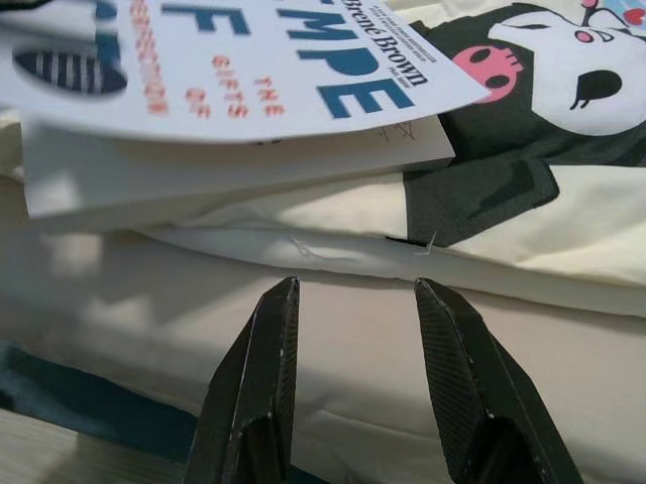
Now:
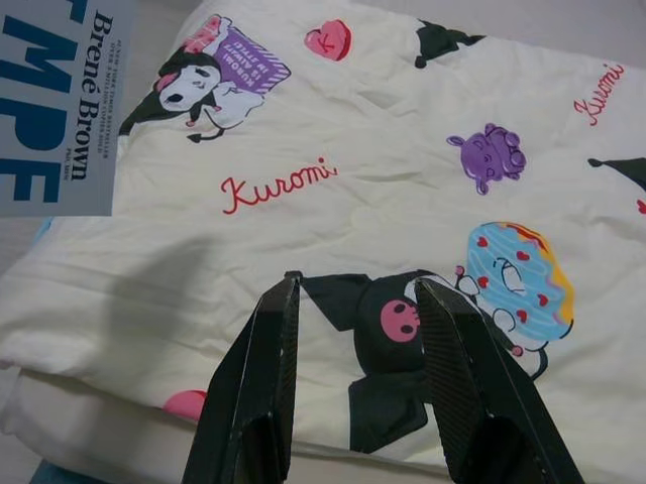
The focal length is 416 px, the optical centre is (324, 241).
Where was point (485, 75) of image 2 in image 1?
out of view
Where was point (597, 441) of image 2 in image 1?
out of view
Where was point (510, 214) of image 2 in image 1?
out of view
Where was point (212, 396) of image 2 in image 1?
on the gripper
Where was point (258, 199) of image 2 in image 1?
out of view
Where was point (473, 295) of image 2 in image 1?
[620, 28]
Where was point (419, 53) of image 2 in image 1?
out of view
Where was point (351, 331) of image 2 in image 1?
hidden
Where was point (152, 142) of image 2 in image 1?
out of view
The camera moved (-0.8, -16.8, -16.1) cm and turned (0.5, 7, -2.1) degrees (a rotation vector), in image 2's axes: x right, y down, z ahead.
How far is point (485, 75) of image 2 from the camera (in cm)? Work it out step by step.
Same point in image 1: out of view, so can't triangulate
Depth: about 61.6 cm
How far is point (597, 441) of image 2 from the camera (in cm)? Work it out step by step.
Same point in image 1: out of view, so can't triangulate
Depth: about 36.4 cm
